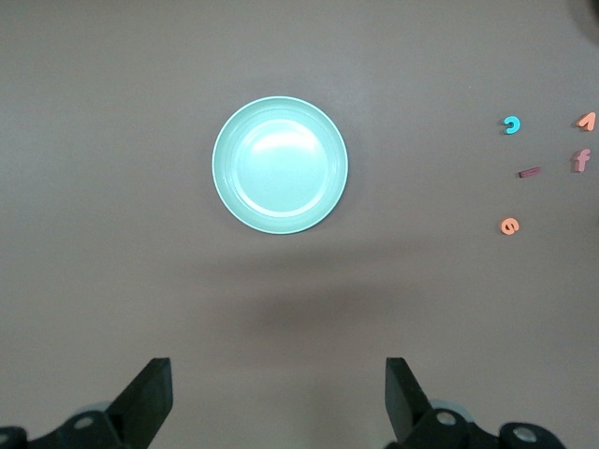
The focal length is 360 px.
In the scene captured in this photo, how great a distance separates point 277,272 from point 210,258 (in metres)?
0.108

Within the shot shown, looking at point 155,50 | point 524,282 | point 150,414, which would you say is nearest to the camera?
point 150,414

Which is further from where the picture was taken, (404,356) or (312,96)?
(404,356)

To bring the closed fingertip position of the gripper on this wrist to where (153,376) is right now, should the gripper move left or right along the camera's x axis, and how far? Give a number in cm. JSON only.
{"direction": "left", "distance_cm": 4.4}

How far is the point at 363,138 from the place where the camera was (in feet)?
1.769

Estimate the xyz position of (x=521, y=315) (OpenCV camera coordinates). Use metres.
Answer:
(0.351, 0.139, 0.575)

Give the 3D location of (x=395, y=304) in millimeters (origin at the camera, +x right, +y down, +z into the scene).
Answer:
(148, 121, 576)

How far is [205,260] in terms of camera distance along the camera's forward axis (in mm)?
571

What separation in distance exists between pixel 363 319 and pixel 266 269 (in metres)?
0.175

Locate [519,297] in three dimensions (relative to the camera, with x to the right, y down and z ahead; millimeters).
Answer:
(345, 110, 571)

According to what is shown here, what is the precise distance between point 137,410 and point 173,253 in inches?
18.74

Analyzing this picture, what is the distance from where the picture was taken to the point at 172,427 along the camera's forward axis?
2.027 ft

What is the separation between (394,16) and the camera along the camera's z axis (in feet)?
1.676

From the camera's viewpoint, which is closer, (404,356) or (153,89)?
(153,89)

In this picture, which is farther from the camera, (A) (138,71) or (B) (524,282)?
(B) (524,282)

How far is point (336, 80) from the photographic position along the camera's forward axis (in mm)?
527

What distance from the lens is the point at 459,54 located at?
1.699 feet

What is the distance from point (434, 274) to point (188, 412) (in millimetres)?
471

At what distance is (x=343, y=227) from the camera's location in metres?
0.560

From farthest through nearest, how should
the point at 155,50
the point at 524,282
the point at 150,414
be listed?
the point at 524,282 → the point at 155,50 → the point at 150,414

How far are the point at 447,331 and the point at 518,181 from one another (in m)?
0.258

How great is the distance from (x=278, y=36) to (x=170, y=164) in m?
0.245

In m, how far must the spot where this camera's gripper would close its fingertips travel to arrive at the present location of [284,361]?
0.458

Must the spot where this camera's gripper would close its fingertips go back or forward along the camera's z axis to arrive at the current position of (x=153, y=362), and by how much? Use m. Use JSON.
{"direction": "back", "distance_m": 0.021}

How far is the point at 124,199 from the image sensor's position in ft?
1.832

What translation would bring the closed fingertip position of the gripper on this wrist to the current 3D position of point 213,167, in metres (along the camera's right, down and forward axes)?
(-0.118, -0.150, 0.361)

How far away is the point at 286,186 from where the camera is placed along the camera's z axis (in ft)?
1.792
